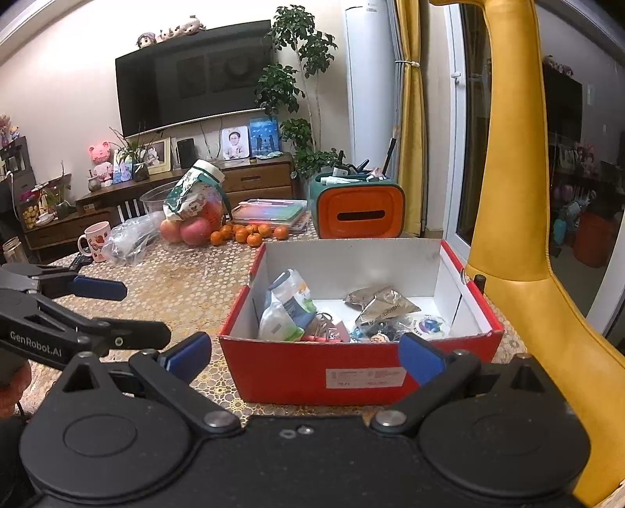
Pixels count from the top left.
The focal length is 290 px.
From the point at (202,226), how far is the point at (300,219) in mm?
257mm

Which is nearer to the camera, would you say: the point at (467,289) or the point at (542,311)?
the point at (467,289)

Compare the depth of the point at (197,38) and the point at (300,219); which is closer to the camera?
the point at (300,219)

For this photo, is the point at (221,134) or the point at (224,266) closer to the camera?
the point at (224,266)

What's the camera's distance to the point at (202,226) in mm?
687mm

Could you tell me how far apart the point at (224,266) and the point at (467,289) really are in mm?
476mm

